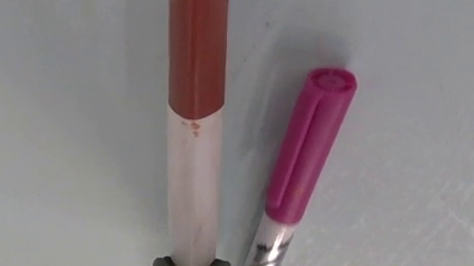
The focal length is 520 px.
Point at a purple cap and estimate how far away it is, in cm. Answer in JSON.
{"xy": [330, 87], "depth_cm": 11.9}
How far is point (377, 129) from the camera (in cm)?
13.3
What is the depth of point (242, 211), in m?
0.149
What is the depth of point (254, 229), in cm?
15.3
